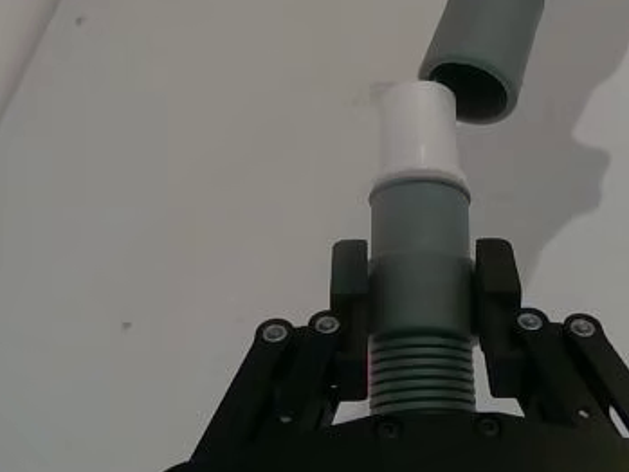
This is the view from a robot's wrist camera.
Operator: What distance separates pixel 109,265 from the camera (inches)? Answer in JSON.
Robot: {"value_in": 16.1}
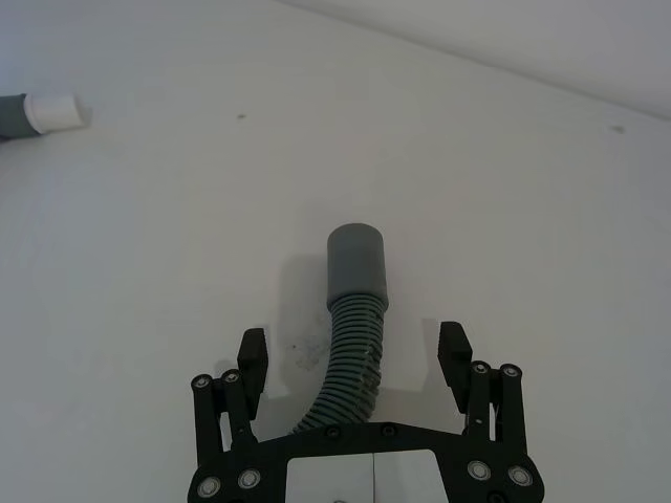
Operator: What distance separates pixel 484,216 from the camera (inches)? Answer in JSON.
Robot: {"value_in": 9.2}
